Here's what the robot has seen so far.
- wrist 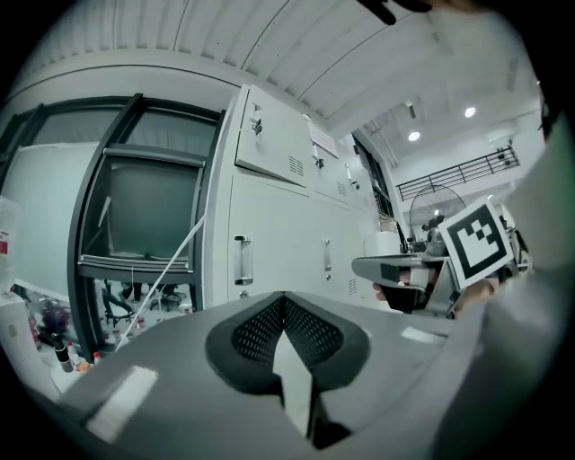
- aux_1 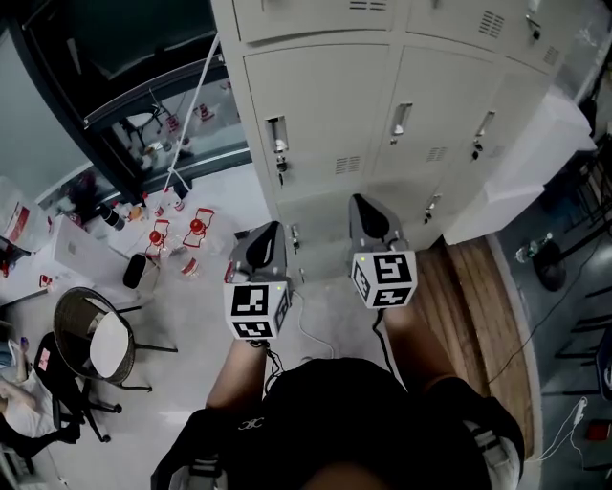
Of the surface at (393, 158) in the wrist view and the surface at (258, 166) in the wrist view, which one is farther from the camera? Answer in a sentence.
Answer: Of the surface at (258, 166) in the wrist view and the surface at (393, 158) in the wrist view, the more distant from the viewpoint is the surface at (393, 158) in the wrist view.
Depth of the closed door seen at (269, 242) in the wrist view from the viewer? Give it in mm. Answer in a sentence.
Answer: The depth of the closed door seen at (269, 242) in the wrist view is 333 mm.
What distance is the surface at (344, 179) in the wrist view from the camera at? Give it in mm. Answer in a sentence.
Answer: The surface at (344, 179) in the wrist view lies at roughly 656 mm from the camera.
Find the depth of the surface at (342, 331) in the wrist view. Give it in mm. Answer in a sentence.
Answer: The depth of the surface at (342, 331) in the wrist view is 56 mm.
